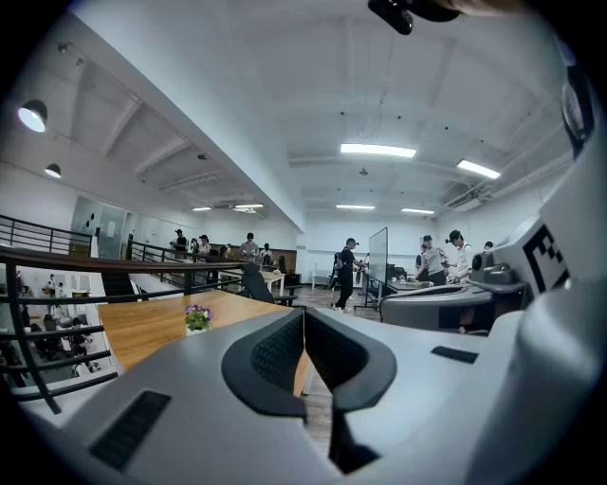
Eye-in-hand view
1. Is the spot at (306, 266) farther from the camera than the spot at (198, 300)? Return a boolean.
true
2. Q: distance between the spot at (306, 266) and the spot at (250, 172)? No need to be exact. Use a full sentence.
distance from the spot at (306, 266) to the spot at (250, 172) is roughly 454 centimetres
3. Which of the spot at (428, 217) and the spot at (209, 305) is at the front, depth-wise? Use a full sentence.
The spot at (428, 217) and the spot at (209, 305) differ in depth, and the closer of them is the spot at (209, 305).
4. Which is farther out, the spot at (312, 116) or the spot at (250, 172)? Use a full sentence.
Out of the spot at (312, 116) and the spot at (250, 172), the one further from the camera is the spot at (312, 116).
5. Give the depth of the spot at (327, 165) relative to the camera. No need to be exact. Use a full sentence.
Along the camera's viewing axis, the spot at (327, 165) is 356 centimetres out.
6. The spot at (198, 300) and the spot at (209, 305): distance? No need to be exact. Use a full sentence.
From the spot at (198, 300) to the spot at (209, 305) it is 12 centimetres.
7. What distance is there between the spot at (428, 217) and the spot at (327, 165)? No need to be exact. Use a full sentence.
Measured in 3D, the distance from the spot at (428, 217) to the spot at (327, 165) is 528 centimetres.
